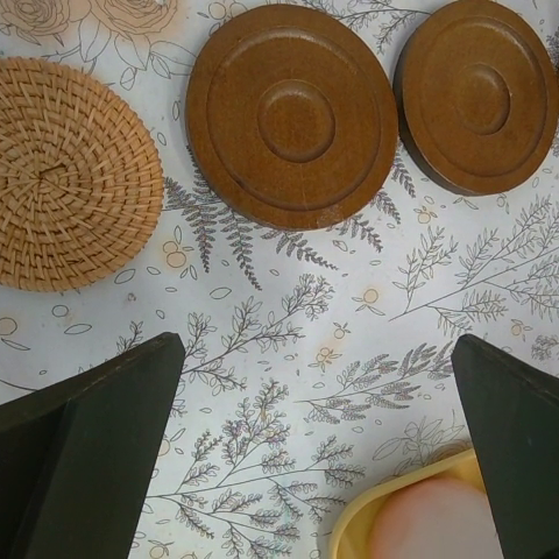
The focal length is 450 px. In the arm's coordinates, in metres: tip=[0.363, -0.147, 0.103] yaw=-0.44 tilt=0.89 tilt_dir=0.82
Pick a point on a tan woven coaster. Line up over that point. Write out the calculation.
Tan woven coaster: pixel (57, 168)
Spot straight below the gripper: (256, 313)
Offset right in the image: about -0.088 m
Offset up in the image: about 0.067 m
Image right, in the arm's axes = (cos(yaw), sin(yaw)) = (cos(-0.44), sin(-0.44)) = (0.905, -0.426)
Image up, in the arm's axes = (-sin(yaw), cos(yaw)) = (0.426, 0.905)
Move = offset right * image right + offset up * image up = -0.088 * (0.905, -0.426) + 0.067 * (0.426, 0.905) = (-0.051, 0.098) m
Goal = tip + move = (0.363, -0.147) + (-0.051, 0.098) = (0.312, -0.049) m
Length of the move = sqrt((-0.051)^2 + 0.098^2) = 0.110 m
Lined up before the move (within 0.02 m)? 0.110 >= 0.02, so no
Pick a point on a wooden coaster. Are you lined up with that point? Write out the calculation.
Wooden coaster: pixel (292, 113)
Spot straight below the gripper: (256, 313)
Offset right in the image: about 0.017 m
Offset up in the image: about 0.101 m
Image right, in the arm's axes = (cos(yaw), sin(yaw)) = (cos(-0.44), sin(-0.44)) = (0.905, -0.426)
Image up, in the arm's axes = (-sin(yaw), cos(yaw)) = (0.426, 0.905)
Move = offset right * image right + offset up * image up = 0.017 * (0.905, -0.426) + 0.101 * (0.426, 0.905) = (0.058, 0.084) m
Goal = tip + move = (0.363, -0.147) + (0.058, 0.084) = (0.421, -0.063) m
Length of the move = sqrt(0.058^2 + 0.084^2) = 0.102 m
Lined up (within 0.02 m)? 0.102 >= 0.02, so no
